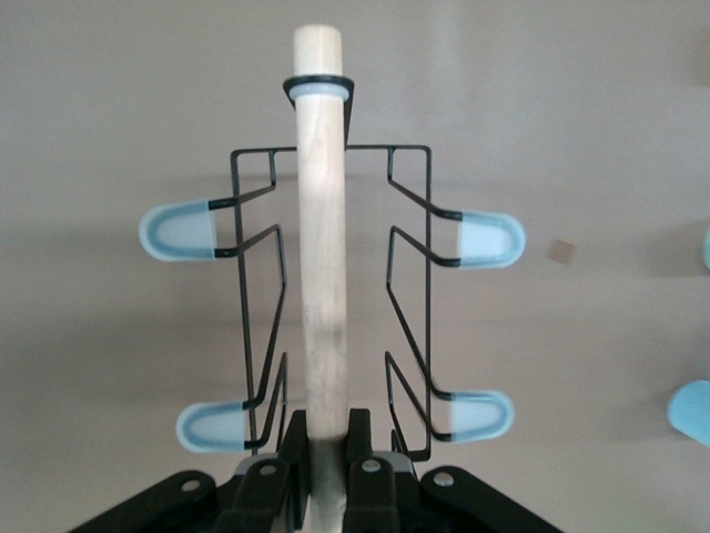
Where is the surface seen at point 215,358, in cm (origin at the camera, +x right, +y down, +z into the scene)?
(-15.4, 9.4, 46.3)

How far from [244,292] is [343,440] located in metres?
0.335

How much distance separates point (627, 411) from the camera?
552 millimetres

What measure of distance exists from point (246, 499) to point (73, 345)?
43.1 cm

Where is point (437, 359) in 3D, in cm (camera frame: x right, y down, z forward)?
(9.2, 10.2, 49.9)

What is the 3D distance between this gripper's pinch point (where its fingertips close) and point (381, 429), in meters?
0.368

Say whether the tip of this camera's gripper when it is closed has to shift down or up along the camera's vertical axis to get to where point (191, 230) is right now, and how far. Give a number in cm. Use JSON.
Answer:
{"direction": "up", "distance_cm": 7.6}

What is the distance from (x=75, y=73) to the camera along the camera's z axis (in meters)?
0.388

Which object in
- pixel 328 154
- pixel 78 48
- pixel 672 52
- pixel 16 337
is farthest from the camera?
pixel 672 52

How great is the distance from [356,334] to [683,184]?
0.416m

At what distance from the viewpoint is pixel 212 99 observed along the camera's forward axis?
408 millimetres

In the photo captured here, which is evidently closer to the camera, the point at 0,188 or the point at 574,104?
the point at 0,188

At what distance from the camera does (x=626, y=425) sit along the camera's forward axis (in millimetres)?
556

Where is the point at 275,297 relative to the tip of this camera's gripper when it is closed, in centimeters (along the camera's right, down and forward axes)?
(-7.8, -3.5, 29.3)

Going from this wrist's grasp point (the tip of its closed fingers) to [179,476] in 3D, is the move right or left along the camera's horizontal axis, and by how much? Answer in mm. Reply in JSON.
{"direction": "left", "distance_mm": 36}

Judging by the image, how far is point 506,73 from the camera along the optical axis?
1.442 feet

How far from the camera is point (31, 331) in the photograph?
0.431 metres

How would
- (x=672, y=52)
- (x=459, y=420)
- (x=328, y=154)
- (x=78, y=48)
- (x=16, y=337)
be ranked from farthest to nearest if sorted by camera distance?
(x=672, y=52)
(x=16, y=337)
(x=78, y=48)
(x=459, y=420)
(x=328, y=154)

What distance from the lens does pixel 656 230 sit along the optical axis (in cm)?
50.1

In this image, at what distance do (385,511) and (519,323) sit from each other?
0.451 meters

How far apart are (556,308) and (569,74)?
25.7cm

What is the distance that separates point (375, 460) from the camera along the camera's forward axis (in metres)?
0.121

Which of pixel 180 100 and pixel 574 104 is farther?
pixel 574 104

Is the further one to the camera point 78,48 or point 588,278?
point 588,278

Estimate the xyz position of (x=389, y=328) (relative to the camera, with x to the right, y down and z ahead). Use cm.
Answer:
(3.5, 6.4, 48.3)

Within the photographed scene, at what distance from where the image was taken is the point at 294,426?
14.7 centimetres

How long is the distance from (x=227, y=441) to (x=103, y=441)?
0.410 metres
